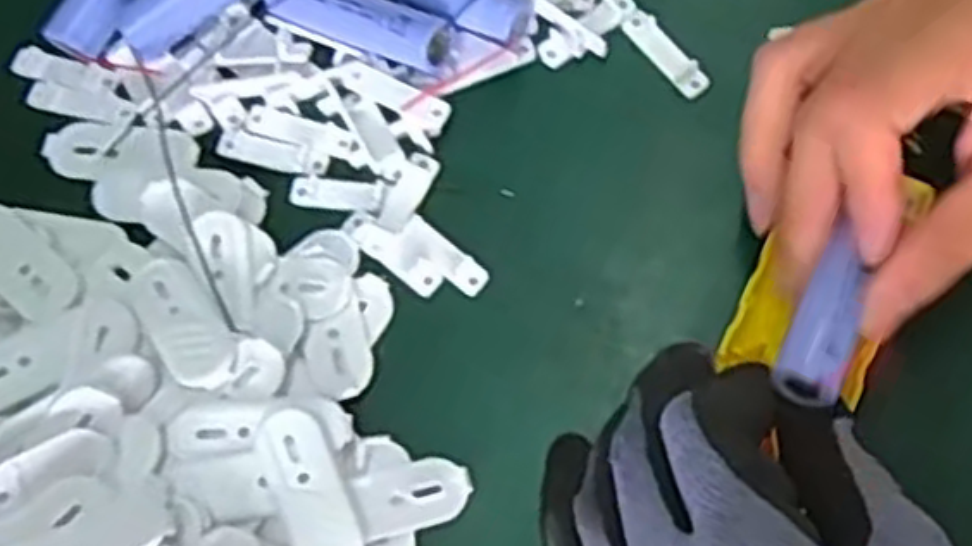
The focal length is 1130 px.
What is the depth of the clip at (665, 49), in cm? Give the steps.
Edges: (628, 15), (703, 93)
True size: about 3.7 cm
Apparent size = sqrt((703 - 628)^2 + (93 - 15)^2) = 108 px
Depth = focal length * true size / apparent size = 1130 * 3.7 / 108 = 38.7 cm
